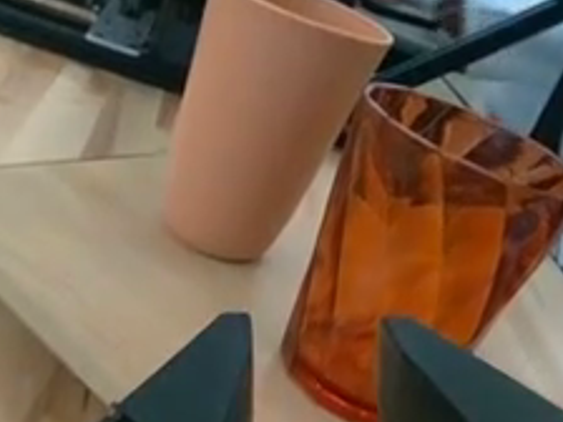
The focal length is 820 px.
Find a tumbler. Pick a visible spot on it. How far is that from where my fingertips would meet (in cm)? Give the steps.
Where the fingertips would meet: pixel (318, 349), depth ≈ 11.0 cm
Tumbler: pixel (423, 259), depth ≈ 30.0 cm
Ahead = object depth − fingertip depth = 30.0 − 11.0 = 19.0 cm
Right of the fingertips ≈ 5.6 cm
Down from the fingertips ≈ 0.0 cm
Total distance = √(ahead² + right² + down²) = √(19.0² + 5.6² + 0.0²) = 19.8 cm
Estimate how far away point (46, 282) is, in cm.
33.2
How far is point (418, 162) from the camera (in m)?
0.287
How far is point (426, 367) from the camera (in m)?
0.087
